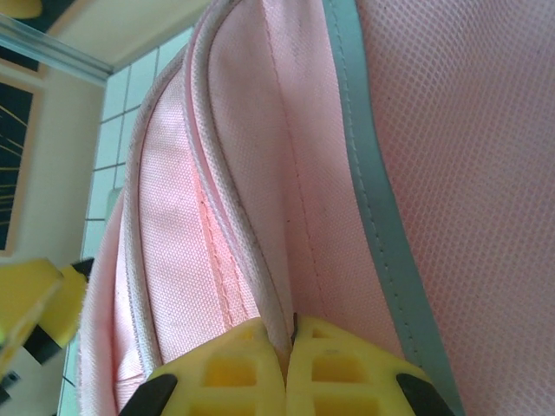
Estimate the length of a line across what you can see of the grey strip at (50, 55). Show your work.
Physical size ≈ 5.1 cm
Edge pixels: (47, 64), (57, 40)
Apparent size = √((57 - 47)² + (64 - 40)²) = 26 px
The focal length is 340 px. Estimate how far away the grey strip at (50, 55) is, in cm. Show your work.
Distance from the camera = focal length · physical size / apparent size = 340 · 5.1 / 26 = 66.7 cm
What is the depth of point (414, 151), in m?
0.102
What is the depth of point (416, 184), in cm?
10.1
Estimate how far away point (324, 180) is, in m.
0.108
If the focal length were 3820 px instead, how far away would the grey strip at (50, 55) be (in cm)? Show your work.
Distance from the camera = focal length · physical size / apparent size = 3820 · 5.1 / 26 = 749.3 cm
